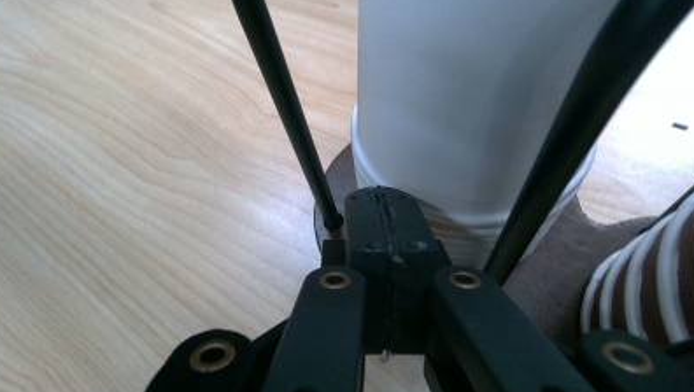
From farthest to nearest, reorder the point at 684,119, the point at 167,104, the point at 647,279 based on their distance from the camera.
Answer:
1. the point at 167,104
2. the point at 684,119
3. the point at 647,279

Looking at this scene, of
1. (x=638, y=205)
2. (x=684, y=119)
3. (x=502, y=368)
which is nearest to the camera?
(x=502, y=368)

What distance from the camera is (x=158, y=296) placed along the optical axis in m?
0.163

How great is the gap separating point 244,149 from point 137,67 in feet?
0.386

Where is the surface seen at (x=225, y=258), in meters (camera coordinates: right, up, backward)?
(-0.054, -0.028, -0.170)

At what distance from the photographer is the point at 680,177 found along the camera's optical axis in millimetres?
166

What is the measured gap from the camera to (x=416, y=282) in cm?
7.3

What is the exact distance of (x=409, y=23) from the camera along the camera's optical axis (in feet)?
0.211

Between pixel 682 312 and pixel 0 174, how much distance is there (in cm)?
30.2

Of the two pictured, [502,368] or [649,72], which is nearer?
[502,368]

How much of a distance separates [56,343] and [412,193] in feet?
0.536

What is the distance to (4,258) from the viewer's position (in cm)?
18.3

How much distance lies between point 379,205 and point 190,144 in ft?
0.512

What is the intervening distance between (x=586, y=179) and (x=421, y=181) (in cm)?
12.1

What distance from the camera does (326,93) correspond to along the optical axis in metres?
0.220

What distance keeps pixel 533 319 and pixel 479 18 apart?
0.106 m

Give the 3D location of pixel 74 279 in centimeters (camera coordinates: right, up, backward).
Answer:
(-12.5, -3.8, -17.3)

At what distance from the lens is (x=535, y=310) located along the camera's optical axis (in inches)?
5.17

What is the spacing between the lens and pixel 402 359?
5.39 inches

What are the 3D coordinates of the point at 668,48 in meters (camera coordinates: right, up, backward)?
(0.177, 0.082, -0.210)

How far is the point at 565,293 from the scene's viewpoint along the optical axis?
13.3cm

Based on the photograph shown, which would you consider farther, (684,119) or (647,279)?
(684,119)
